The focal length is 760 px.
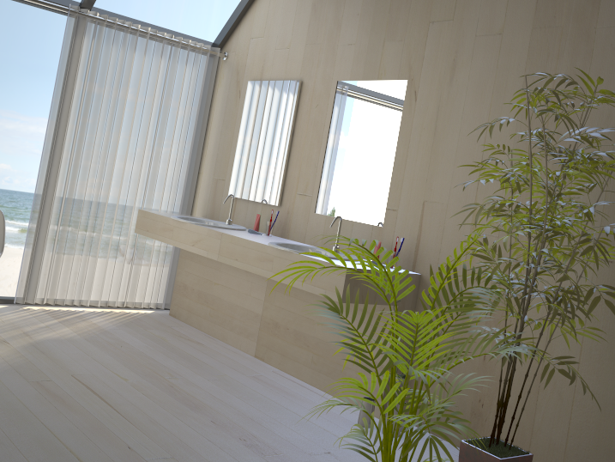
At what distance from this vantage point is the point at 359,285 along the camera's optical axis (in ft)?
12.6

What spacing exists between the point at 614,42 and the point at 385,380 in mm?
1971

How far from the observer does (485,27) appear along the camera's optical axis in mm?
3895

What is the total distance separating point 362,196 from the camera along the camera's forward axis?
4.54 m

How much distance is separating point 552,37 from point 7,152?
13.2 meters

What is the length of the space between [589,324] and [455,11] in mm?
1845

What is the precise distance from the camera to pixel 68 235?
18.1ft

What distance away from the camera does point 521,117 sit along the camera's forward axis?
3.66 metres

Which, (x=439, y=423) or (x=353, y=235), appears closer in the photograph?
(x=439, y=423)

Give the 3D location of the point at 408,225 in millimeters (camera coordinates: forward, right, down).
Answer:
(4204, 563, -31)

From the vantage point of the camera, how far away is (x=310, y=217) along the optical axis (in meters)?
4.92

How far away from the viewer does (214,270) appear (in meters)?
5.52

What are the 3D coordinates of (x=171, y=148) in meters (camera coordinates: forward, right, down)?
(5.82, -1.03, -0.63)

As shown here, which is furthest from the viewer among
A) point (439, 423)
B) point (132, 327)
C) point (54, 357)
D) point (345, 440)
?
point (132, 327)

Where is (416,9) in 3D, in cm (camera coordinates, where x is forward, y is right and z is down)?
(432, 63, -129)

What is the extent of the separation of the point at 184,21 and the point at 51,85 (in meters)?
2.93

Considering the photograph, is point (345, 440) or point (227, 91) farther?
point (227, 91)

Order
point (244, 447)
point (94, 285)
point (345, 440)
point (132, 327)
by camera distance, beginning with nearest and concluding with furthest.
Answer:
point (244, 447)
point (345, 440)
point (132, 327)
point (94, 285)

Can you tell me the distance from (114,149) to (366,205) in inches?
82.5

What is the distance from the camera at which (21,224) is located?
15046 millimetres

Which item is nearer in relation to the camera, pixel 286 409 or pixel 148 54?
pixel 286 409

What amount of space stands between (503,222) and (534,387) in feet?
3.06

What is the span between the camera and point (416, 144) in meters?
4.22
